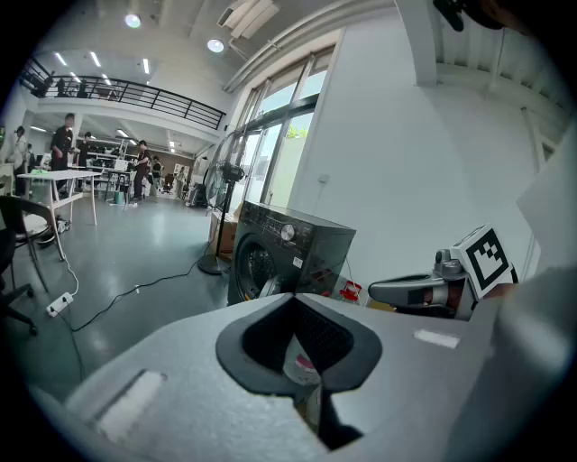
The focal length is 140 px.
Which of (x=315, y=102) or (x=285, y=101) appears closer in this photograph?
(x=315, y=102)

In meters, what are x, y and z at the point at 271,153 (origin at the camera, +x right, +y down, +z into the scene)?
(-0.317, -1.352, 2.281)

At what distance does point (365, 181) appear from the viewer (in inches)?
39.27

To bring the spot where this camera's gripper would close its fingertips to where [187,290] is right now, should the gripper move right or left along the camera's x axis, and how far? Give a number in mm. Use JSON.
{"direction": "left", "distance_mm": 850}

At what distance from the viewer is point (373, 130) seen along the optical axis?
92.9 cm

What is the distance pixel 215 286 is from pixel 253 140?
10.183 ft

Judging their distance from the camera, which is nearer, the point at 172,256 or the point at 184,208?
the point at 172,256

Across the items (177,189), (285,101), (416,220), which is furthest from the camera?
(177,189)

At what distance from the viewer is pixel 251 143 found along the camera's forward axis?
287.6 centimetres

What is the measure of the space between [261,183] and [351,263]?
2.087 meters

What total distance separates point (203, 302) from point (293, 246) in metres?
0.929

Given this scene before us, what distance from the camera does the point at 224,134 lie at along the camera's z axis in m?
3.359

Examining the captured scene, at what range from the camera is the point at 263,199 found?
236.5 cm

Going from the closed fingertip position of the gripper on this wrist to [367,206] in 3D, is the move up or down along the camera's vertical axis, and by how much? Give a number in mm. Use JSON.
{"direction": "up", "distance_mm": 228}

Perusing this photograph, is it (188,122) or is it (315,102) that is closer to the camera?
(315,102)

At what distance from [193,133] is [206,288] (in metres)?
4.363

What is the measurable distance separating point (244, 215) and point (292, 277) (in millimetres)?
470

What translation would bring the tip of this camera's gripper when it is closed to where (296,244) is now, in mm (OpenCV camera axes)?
(18, 9, 397)

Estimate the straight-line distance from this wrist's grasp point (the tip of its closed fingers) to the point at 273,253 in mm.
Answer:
494

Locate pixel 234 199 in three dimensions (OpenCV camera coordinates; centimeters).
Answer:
(-130.0, -68.0, 308.8)

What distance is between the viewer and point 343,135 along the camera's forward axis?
1.130 m

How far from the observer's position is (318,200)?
129.7cm

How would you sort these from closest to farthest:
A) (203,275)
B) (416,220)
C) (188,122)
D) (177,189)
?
1. (416,220)
2. (203,275)
3. (188,122)
4. (177,189)

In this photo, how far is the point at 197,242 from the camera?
1.740m

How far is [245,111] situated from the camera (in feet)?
10.605

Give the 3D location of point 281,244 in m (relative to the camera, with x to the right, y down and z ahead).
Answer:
(-0.031, 0.069, 0.557)

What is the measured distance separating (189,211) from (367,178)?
12.286 ft
